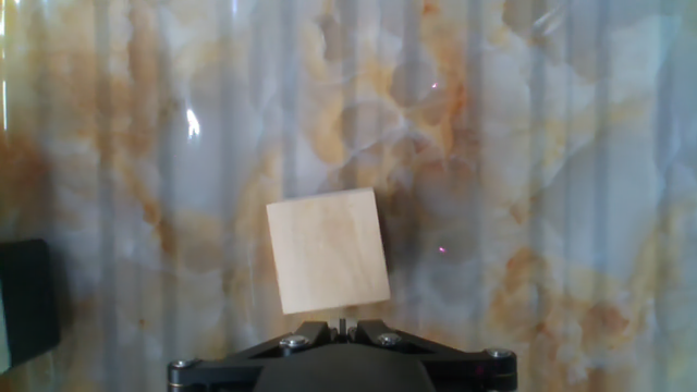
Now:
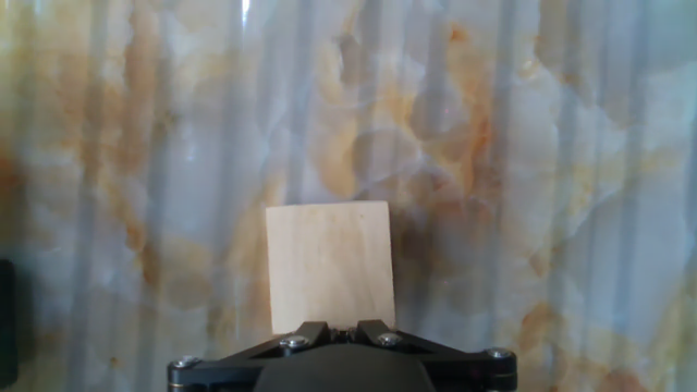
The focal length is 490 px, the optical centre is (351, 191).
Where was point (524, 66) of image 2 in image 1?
[493, 33]
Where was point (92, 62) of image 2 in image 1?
[99, 58]
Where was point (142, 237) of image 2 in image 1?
[157, 212]
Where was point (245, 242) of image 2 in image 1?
[249, 211]
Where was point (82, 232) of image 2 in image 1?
[104, 212]
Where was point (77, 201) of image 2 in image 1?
[98, 185]
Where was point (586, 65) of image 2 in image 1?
[552, 26]
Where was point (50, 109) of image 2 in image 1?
[66, 103]
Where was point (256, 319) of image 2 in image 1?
[264, 279]
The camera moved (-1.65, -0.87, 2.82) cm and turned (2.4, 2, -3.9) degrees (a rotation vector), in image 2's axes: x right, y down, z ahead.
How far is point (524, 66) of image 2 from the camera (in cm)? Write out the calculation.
Same point in image 1: (493, 33)
Lens distortion: small
Without the rotation = (493, 33) rotated by (-2.4, -2, 3.9) degrees = (483, 66)
Parallax in x = 483 - 524 = -41 px
Pixels from centre = 483 - 351 = 132 px
Depth = (focal length * move right - pixels from centre * move ahead) / parallax = (490 * (-1.65) - 132 * 2.82) / (-41) = (-808.5 - 372.24) / (-41) = -1180.74 / (-41) = 28.8 cm
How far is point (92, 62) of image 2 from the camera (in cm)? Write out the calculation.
Same point in image 1: (99, 58)
Lens distortion: small
Without the rotation = (99, 58) rotated by (-2.4, -2, 3.9) degrees = (89, 60)
Parallax in x = 89 - 92 = -3 px, too small to triangulate
Estimated depth: about 28.9 cm
